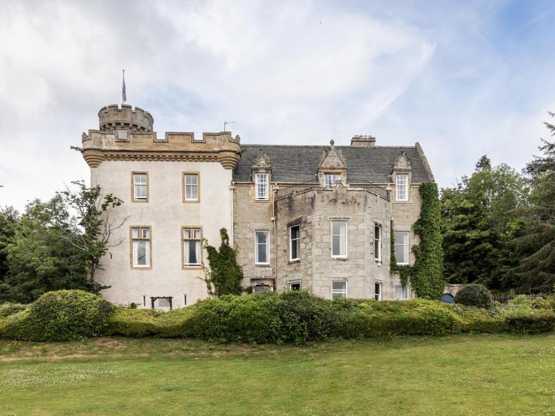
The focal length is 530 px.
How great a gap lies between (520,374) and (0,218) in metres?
38.7

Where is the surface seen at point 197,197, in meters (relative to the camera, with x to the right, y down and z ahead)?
(-5.06, -0.66, 33.79)

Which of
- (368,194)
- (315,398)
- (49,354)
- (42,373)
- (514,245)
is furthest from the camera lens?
(514,245)

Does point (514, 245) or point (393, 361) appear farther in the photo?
point (514, 245)

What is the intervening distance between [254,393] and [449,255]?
40197mm

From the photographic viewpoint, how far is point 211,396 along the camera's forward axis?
14895 millimetres

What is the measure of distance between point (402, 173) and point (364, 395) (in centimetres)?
2313

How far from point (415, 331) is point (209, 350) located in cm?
901

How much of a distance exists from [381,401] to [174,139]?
2378 cm

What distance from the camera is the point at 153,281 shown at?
3232 cm

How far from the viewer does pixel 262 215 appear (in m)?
34.1

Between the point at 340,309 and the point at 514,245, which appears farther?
the point at 514,245

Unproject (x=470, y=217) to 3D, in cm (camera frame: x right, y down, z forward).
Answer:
(1819, 86, 5089)

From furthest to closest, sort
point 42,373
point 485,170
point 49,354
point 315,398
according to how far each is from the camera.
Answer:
1. point 485,170
2. point 49,354
3. point 42,373
4. point 315,398

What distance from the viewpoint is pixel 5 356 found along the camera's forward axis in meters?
21.6

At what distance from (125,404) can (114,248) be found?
767 inches

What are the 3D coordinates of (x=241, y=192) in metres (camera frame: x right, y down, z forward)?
(-2.31, -1.02, 34.26)

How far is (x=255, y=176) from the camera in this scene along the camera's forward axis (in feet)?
113

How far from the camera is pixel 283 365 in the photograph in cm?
1923

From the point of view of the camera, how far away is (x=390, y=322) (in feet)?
77.1

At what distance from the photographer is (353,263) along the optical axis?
100ft

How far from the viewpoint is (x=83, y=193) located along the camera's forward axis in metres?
31.7
